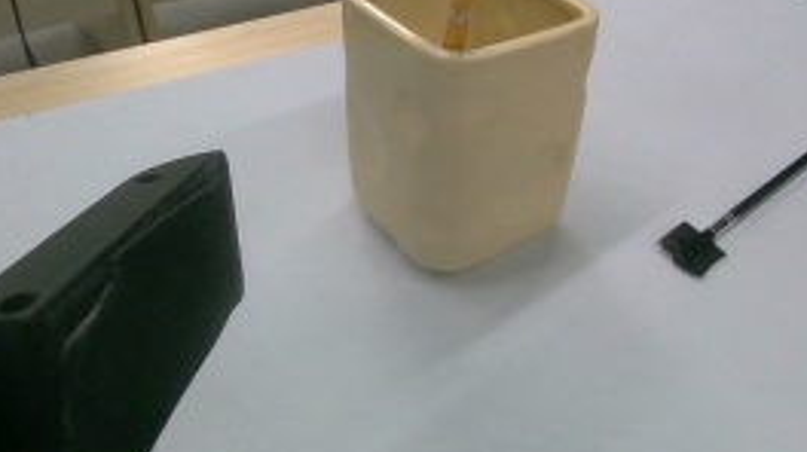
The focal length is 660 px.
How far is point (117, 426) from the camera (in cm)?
6.2
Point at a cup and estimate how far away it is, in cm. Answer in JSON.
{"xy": [463, 114], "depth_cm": 23.2}
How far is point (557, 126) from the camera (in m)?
0.27
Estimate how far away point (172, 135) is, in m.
0.35
